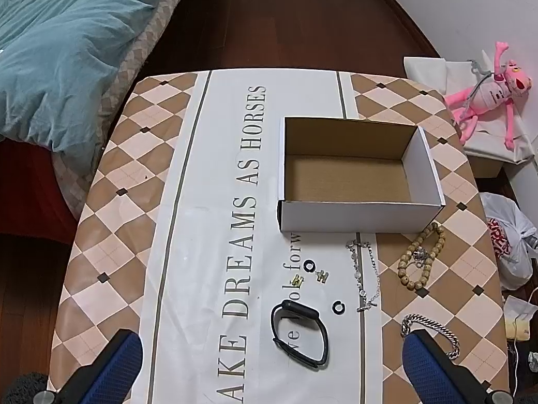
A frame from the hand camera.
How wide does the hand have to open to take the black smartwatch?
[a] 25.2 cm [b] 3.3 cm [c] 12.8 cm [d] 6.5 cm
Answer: [d] 6.5 cm
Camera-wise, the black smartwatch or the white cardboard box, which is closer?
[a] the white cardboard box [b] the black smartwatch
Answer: [b] the black smartwatch
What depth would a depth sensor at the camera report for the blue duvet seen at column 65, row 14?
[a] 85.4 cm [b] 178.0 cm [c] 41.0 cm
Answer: [c] 41.0 cm
